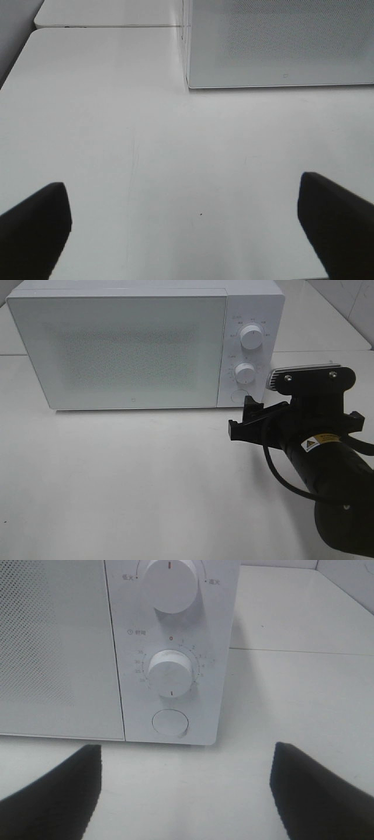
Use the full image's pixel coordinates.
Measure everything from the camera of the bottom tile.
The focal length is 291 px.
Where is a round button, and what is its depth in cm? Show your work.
Position in the image: (170, 723)
Endpoints: (152, 720), (188, 724)
Apparent span = sqrt((188 - 152)^2 + (724 - 720)^2) = 36 px
True span ≈ 3.5 cm
Distance = focal length * true span / apparent span = 291 * 3.5 / 36 = 28.3 cm
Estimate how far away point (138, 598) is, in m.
0.212
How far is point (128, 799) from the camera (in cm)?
26.3
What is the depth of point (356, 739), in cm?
34.6
